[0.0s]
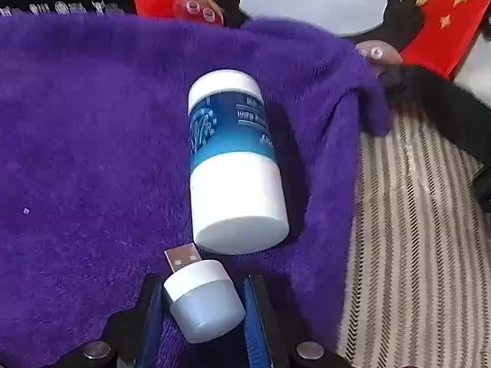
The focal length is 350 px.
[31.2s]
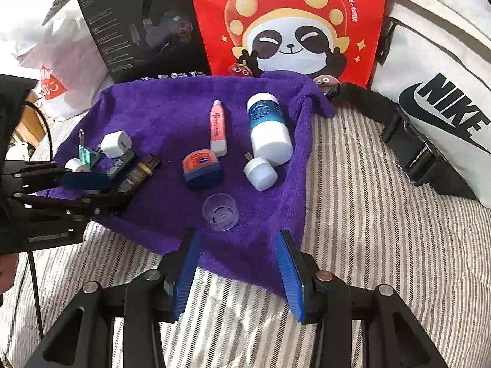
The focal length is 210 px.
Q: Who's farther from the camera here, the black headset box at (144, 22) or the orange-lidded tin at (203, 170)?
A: black headset box
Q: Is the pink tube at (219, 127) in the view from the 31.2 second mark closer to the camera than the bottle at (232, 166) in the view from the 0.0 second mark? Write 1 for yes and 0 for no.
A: 0
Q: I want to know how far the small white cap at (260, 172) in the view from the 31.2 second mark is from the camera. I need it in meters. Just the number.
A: 0.18
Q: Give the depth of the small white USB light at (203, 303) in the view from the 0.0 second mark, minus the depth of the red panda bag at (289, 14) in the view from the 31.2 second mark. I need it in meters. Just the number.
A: -0.08
